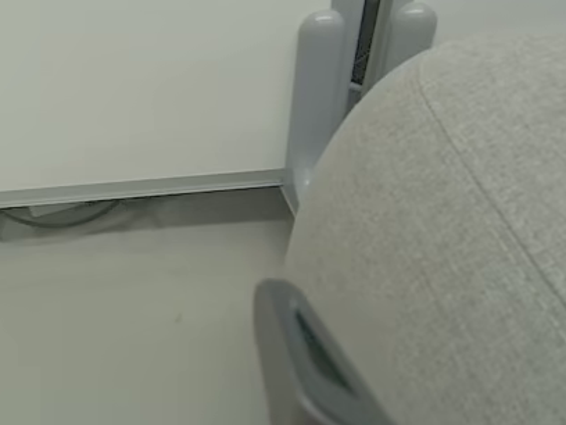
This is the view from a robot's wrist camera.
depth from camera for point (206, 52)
23.9 in
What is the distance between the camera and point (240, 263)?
27.7 in
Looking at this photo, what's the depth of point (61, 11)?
21.7 in
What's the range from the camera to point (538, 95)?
11.1 in
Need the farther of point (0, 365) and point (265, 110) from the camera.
point (265, 110)
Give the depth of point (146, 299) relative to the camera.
25.6 in
